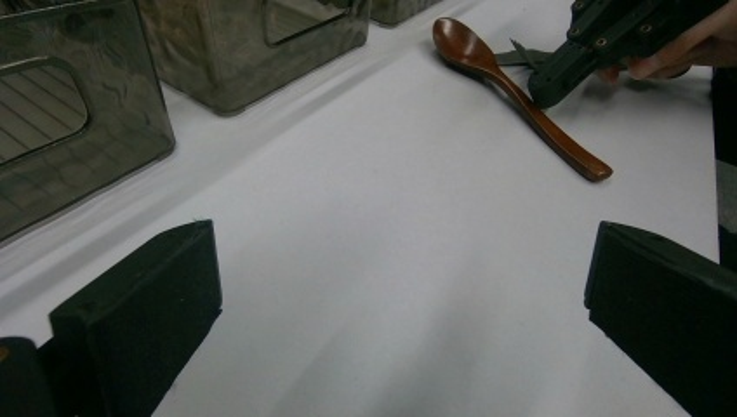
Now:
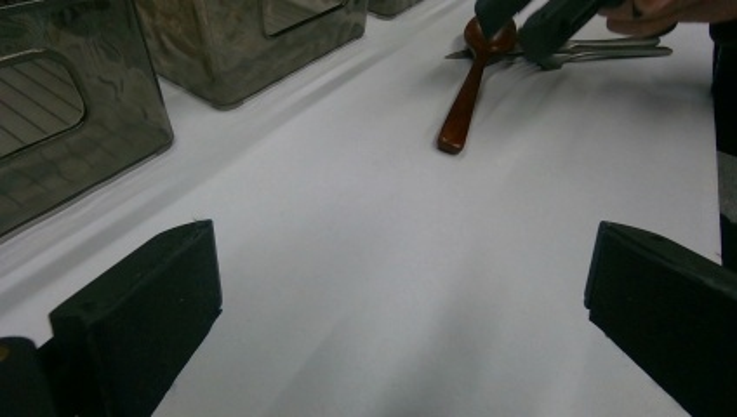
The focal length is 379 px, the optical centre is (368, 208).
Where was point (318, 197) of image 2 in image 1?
[319, 204]
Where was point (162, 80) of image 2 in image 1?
[165, 86]
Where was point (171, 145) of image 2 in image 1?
[172, 150]
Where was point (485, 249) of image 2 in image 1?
[485, 258]
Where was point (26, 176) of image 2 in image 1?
[28, 181]
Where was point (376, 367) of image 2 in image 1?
[374, 376]
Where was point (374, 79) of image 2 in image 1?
[376, 87]
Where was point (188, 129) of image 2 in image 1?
[190, 135]
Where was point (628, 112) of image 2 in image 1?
[628, 122]
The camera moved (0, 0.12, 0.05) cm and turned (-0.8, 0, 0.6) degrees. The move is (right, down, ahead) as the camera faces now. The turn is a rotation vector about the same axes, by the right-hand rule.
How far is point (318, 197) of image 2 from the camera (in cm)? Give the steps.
Same point in image 1: (319, 204)
Lens distortion: small
Without the rotation = (319, 204) rotated by (0.8, 0, -0.6) degrees = (319, 199)
Disparity in y = 199 - 197 = 2 px, too small to triangulate
Depth ≈ 18.5 cm
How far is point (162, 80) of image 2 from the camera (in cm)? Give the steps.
Same point in image 1: (165, 86)
Lens distortion: small
Without the rotation = (165, 86) rotated by (0.8, 0, -0.6) degrees = (163, 82)
Disparity in y = 82 - 80 = 2 px, too small to triangulate
Depth ≈ 23.1 cm
